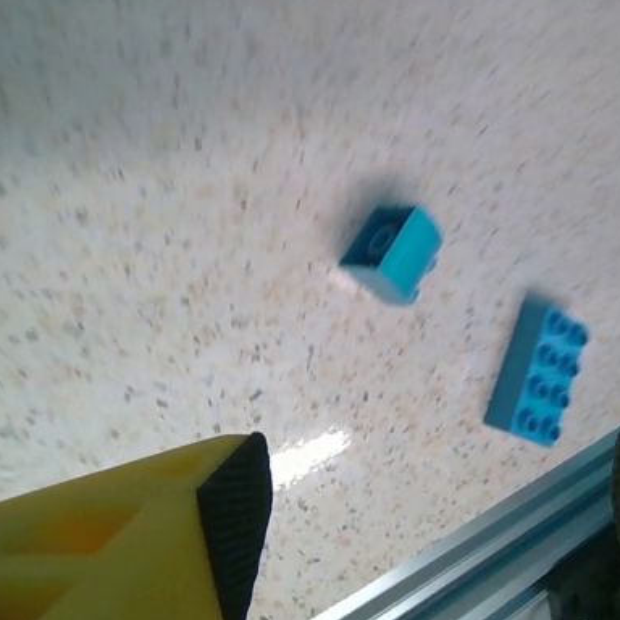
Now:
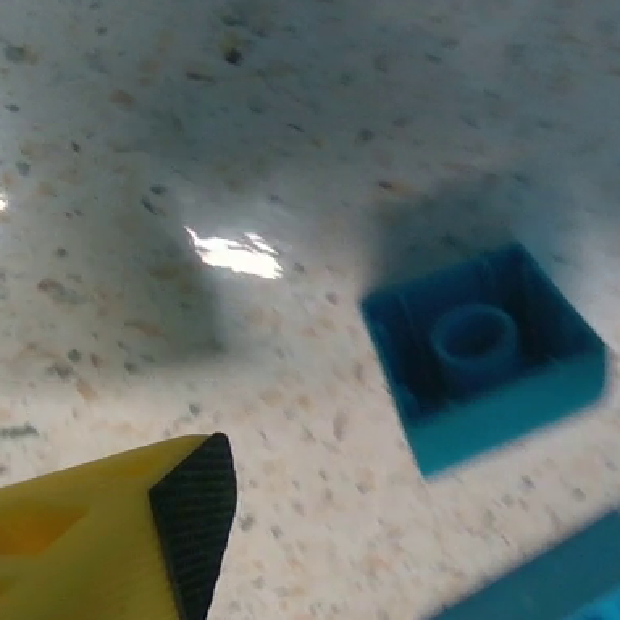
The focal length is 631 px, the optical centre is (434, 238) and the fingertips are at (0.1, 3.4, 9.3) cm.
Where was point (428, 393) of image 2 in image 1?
[368, 264]
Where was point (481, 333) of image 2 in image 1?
[384, 238]
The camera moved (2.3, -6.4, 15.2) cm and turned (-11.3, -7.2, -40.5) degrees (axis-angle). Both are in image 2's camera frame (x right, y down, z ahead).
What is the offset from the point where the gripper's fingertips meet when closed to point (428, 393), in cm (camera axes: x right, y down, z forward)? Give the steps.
In image 1: (368, 264)
Lens distortion: small
Without the rotation = (368, 264) rotated by (11.3, 7.2, 40.5) degrees = (483, 126)
Shift in y = 126 - 393 = -267 px
Pixels from centre = 126 - 238 = -112 px
Depth = (focal length * move down - pixels from centre * move ahead) / shift = (631 * (-6.4) - (-112) * 15.2) / (-267) = (-4038.4 - (-1702.4)) / (-267) = -2336 / (-267) = 8.7 cm
Right of the camera = (x - centre x) * depth / focal length = (428 - 434) * 8.7 / 631 = -0.1 cm
Down from the camera = (y - centre y) * depth / focal length = (393 - 238) * 8.7 / 631 = 2.1 cm
Offset = (right, down, depth) - fingertips = (-0.1, 2.1, 8.7) - (0.1, 3.4, 9.3) = (-0.2, -1.3, -0.6) cm
Would the fingertips close on that exact spot? maybe
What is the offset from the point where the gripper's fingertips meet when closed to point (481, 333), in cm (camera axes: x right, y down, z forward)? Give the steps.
In image 1: (384, 238)
Lens distortion: small
Without the rotation = (384, 238) rotated by (11.3, 7.2, 40.5) degrees = (512, 116)
Shift in y = 116 - 333 = -217 px
Pixels from centre = 116 - 238 = -122 px
Depth = (focal length * move down - pixels from centre * move ahead) / shift = (631 * (-6.4) - (-122) * 15.2) / (-217) = (-4038.4 - (-1854.4)) / (-217) = -2184 / (-217) = 10.1 cm
Right of the camera = (x - centre x) * depth / focal length = (481 - 434) * 10.1 / 631 = 0.8 cm
Down from the camera = (y - centre y) * depth / focal length = (333 - 238) * 10.1 / 631 = 1.5 cm
Offset = (right, down, depth) - fingertips = (0.8, 1.5, 10.1) - (0.1, 3.4, 9.3) = (0.7, -1.9, 0.8) cm
Would the fingertips close on that exact spot? no
